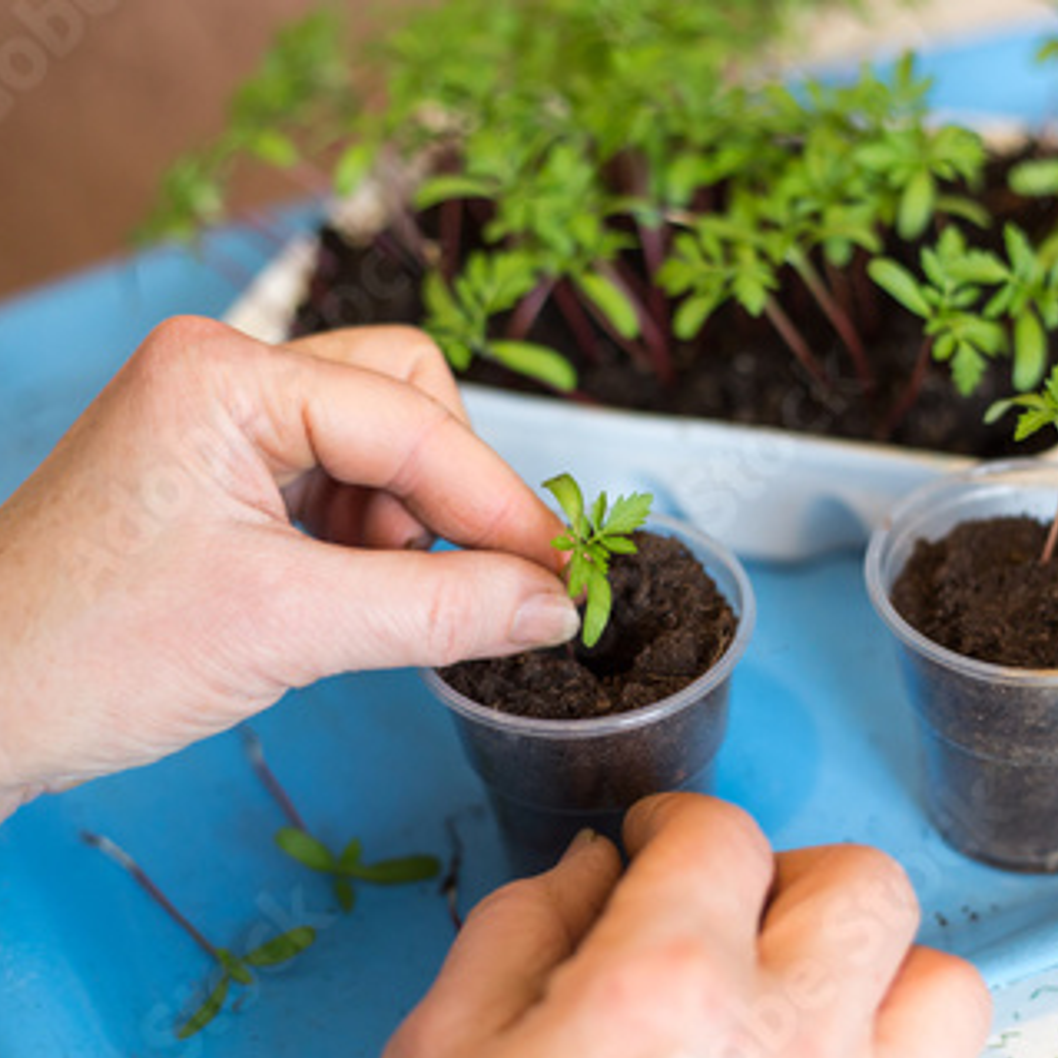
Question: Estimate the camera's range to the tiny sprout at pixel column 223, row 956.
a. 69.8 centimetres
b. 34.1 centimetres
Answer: b

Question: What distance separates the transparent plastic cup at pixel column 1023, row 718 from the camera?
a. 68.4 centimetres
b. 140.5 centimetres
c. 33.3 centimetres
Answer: c

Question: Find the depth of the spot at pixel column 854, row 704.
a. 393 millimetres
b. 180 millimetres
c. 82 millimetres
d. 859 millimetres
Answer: a

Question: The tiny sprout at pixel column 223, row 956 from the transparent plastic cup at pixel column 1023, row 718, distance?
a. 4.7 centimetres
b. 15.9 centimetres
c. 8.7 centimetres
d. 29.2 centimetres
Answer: b

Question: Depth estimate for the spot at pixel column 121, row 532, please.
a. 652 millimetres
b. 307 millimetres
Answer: b

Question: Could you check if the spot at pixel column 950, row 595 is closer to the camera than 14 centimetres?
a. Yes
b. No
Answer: b

